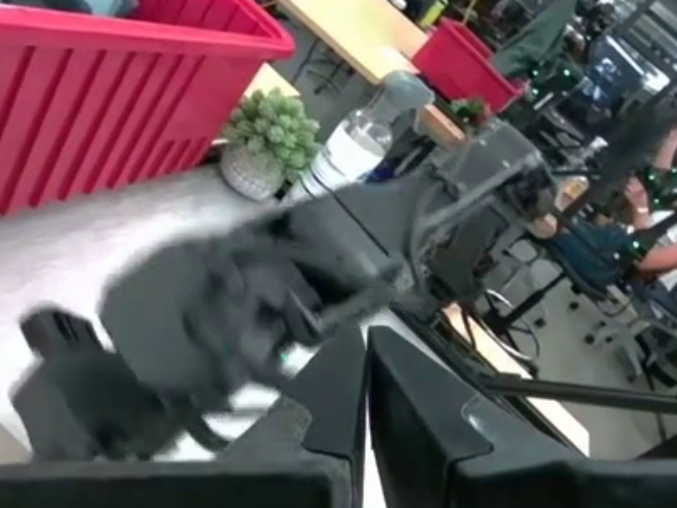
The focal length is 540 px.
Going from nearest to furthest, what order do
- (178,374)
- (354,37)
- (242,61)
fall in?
1. (178,374)
2. (242,61)
3. (354,37)

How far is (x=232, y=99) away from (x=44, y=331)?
37.7 centimetres

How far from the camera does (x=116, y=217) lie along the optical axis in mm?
568

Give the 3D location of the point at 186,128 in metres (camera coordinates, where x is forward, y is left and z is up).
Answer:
(0.582, 0.165, 0.136)

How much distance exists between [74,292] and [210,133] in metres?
0.26

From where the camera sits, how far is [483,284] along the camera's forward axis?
0.74 metres

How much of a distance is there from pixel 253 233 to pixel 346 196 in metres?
0.07

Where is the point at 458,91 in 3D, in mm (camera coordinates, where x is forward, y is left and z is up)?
(2184, -473, 646)

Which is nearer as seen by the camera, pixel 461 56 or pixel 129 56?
pixel 129 56

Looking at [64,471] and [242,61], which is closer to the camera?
[64,471]

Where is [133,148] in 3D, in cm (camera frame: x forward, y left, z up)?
(52.4, 20.3, 10.4)

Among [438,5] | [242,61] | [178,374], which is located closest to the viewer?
[178,374]

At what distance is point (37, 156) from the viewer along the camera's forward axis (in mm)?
418

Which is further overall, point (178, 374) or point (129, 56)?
point (129, 56)

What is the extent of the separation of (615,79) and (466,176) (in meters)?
3.09

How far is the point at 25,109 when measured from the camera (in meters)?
0.36

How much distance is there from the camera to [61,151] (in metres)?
0.43

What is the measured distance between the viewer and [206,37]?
0.45 metres

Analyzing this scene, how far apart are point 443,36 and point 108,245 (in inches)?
77.80

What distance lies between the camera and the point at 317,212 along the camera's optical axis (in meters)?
0.32

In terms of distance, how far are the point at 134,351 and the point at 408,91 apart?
20.04 inches

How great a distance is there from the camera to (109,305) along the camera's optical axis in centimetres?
22.9

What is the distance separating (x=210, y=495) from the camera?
3.5cm
